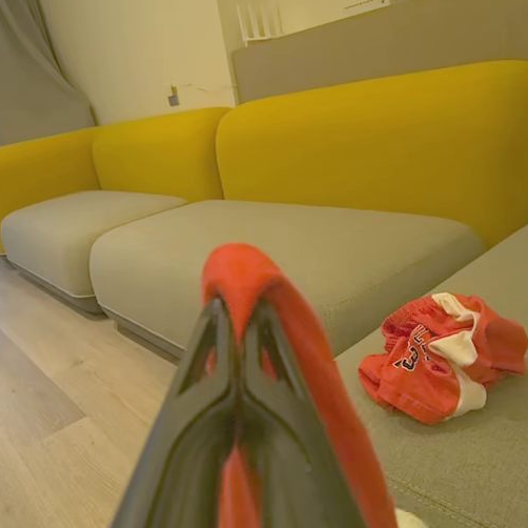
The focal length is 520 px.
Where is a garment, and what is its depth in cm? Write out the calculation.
Location: (458, 345)
Edge pixels: (415, 418), (480, 300)
Size in pixels = √((480 - 415)² + (418 - 300)²) = 135 px
Real size ≈ 14.0 cm
Distance from the camera = focal length × real size / size in pixels = 520 × 14.0 / 135 = 53.9 cm
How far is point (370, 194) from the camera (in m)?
1.454
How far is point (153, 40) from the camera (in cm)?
267.7
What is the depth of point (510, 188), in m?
1.170
